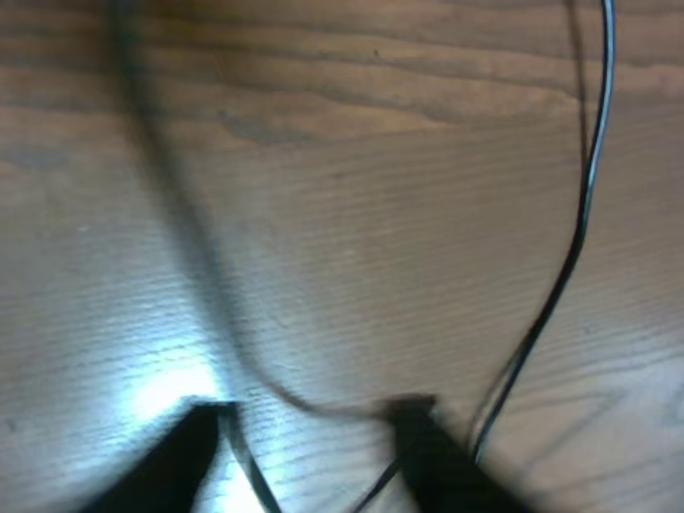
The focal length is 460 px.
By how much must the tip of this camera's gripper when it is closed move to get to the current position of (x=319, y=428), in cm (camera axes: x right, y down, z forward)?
(-0.4, 5.3, 13.9)

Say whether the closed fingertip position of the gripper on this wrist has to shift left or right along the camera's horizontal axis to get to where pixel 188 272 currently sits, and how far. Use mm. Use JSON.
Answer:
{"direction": "left", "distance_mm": 58}

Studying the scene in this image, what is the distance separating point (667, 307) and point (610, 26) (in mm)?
181

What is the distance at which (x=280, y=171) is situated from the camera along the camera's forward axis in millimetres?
200

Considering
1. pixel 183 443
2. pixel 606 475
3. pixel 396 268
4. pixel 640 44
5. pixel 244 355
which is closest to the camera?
pixel 183 443

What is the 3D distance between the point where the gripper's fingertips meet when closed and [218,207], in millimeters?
120

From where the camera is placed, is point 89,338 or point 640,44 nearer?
point 89,338

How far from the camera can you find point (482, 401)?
0.891 feet

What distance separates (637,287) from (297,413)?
22.7 cm

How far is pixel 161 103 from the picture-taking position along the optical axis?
17.6cm

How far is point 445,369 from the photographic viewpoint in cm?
25.7

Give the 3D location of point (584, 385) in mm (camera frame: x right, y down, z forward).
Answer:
(152, 81, 302)

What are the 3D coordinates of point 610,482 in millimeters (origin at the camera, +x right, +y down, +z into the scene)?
(185, 157, 332)

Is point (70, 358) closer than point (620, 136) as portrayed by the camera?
Yes

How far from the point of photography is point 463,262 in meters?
0.246

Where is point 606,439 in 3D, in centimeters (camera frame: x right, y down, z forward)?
(17.6, 12.3, 32.1)

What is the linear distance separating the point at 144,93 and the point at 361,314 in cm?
13.7

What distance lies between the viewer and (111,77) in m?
0.168

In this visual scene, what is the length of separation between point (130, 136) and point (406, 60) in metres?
0.125

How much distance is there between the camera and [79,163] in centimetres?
16.9

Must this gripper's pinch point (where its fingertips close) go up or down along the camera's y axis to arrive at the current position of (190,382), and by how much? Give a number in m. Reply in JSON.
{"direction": "down", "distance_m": 0.023}

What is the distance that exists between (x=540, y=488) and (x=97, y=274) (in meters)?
0.296

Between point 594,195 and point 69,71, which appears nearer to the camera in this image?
point 69,71

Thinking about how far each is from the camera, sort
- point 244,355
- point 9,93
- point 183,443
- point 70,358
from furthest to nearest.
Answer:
point 244,355
point 70,358
point 9,93
point 183,443

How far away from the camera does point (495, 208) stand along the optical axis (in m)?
0.247

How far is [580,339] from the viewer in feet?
0.956
